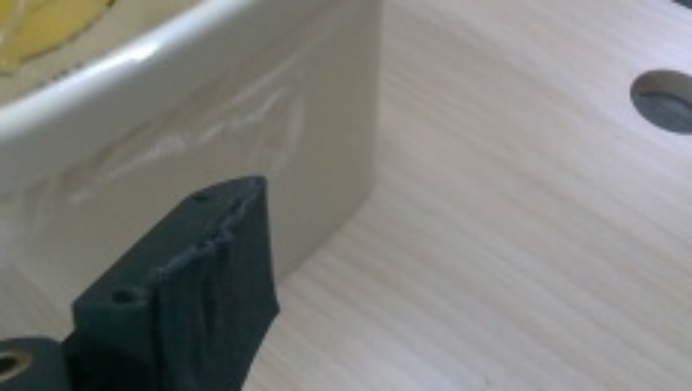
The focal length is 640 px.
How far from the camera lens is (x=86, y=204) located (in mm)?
167

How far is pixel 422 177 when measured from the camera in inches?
12.09

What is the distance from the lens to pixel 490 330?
26.1 cm

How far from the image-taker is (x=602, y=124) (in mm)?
320

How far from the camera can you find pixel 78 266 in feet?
0.62

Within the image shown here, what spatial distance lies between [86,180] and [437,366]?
5.97 inches

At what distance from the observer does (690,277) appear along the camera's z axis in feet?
0.88

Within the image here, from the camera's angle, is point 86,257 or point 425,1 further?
point 425,1

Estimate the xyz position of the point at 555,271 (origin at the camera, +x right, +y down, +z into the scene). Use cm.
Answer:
(9.2, 3.4, 27.3)

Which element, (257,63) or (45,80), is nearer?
(257,63)

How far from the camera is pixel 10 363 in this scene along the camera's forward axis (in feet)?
0.22

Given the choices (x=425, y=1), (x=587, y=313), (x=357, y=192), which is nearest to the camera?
(x=587, y=313)

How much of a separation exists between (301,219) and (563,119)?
15.4 cm

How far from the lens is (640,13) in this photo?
371 millimetres

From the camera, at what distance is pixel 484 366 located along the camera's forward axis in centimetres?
25.2

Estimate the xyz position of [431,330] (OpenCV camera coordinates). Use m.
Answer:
(0.036, 0.055, 0.263)

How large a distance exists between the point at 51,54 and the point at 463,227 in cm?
20.2

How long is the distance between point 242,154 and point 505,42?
219 millimetres

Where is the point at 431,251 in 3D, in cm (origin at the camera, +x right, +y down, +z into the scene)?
(3.9, 2.5, 28.4)

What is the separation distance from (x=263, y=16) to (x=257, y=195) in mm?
89

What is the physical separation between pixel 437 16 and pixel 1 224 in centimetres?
27.8

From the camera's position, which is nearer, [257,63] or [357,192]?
[257,63]

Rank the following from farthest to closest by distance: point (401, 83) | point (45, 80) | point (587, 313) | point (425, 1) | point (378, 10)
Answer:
point (425, 1) → point (401, 83) → point (45, 80) → point (587, 313) → point (378, 10)
